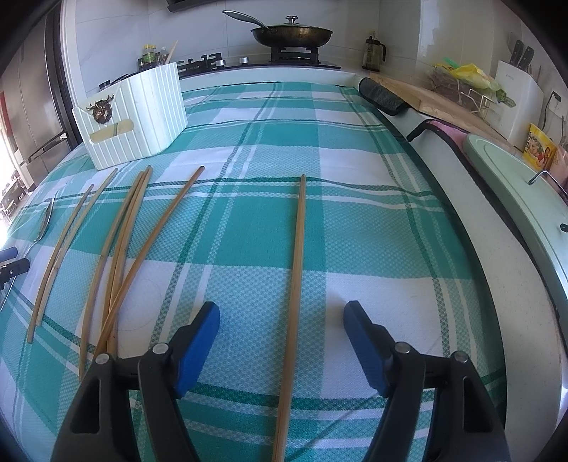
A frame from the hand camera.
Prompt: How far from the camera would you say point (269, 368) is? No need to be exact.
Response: Approximately 100 millimeters

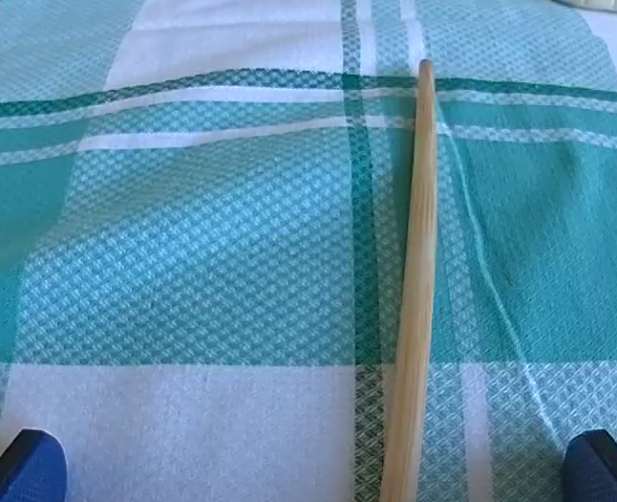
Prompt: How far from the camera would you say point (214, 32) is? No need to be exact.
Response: Approximately 196 millimeters

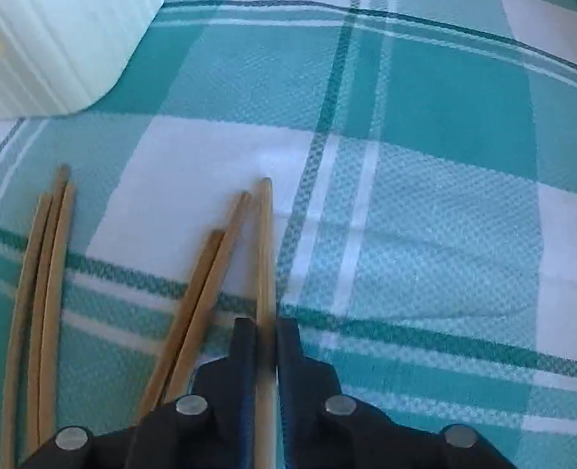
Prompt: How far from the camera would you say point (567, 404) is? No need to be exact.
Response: Approximately 105 millimeters

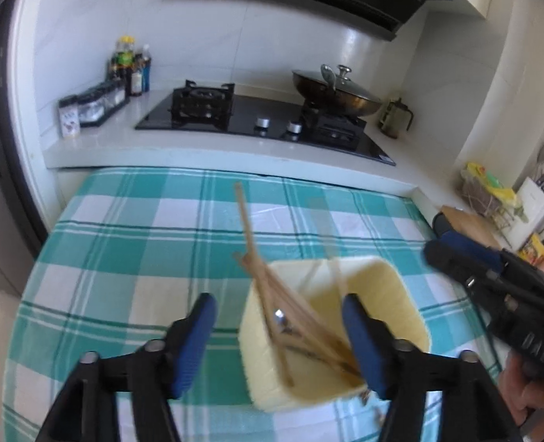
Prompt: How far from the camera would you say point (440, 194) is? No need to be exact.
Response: Approximately 623 millimeters

